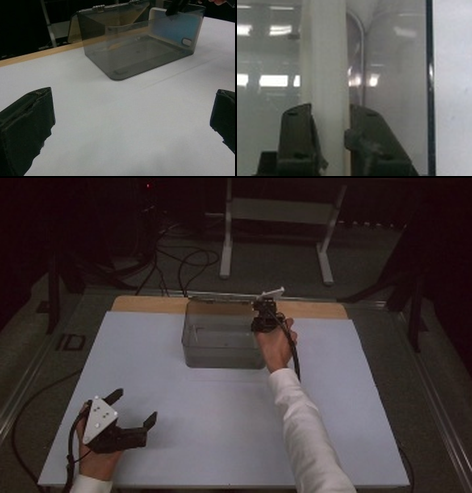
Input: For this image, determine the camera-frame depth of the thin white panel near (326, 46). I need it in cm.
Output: 9.6 centimetres
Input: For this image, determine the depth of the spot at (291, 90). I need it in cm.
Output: 18.0 centimetres
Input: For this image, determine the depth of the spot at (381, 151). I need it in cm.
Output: 8.0 centimetres
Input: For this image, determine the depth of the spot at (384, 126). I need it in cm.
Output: 9.4 centimetres
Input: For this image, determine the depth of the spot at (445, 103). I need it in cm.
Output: 18.8 centimetres
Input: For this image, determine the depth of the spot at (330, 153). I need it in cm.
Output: 9.2 centimetres
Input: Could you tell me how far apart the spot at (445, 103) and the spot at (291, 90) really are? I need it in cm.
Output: 8.0 centimetres
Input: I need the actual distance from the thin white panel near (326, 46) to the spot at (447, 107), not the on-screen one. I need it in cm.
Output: 10.9 centimetres
